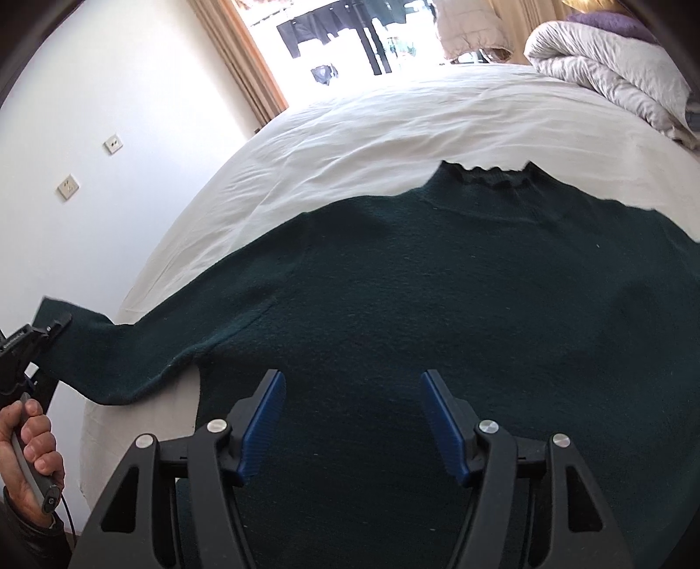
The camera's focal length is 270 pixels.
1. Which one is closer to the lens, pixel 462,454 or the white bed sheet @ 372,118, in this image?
Of the two, pixel 462,454 and the white bed sheet @ 372,118, the one nearest the camera is pixel 462,454.
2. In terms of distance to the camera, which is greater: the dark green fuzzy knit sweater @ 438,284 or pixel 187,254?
Given the dark green fuzzy knit sweater @ 438,284 and pixel 187,254, the farther one from the lens is pixel 187,254.
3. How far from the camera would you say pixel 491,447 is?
The range from the camera to pixel 491,447 is 5.9 cm.
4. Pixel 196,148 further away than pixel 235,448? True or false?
True
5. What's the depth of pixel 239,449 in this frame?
From the viewpoint of this photo, pixel 239,449 is 6.7 cm away.
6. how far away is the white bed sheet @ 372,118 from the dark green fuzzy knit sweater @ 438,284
The dark green fuzzy knit sweater @ 438,284 and the white bed sheet @ 372,118 are 54.5 cm apart.
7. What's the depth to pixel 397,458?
Pixel 397,458 lies at roughly 11.9 cm from the camera.
